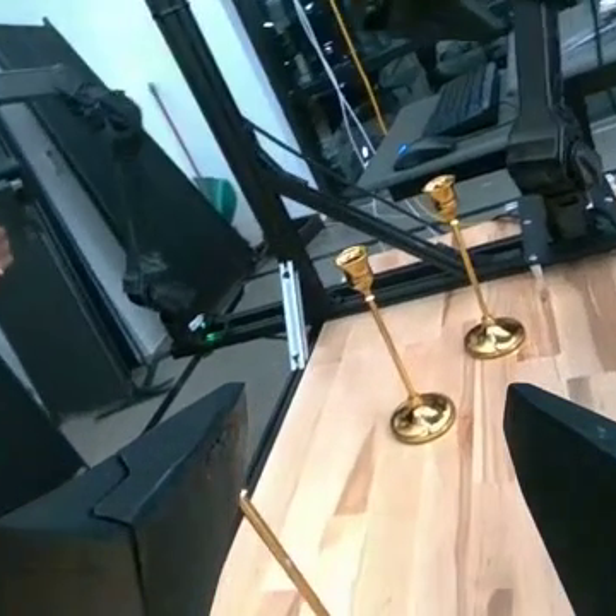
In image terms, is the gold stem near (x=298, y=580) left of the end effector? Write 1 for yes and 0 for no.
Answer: 1
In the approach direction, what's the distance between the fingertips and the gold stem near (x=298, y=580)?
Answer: About 12.8 centimetres.
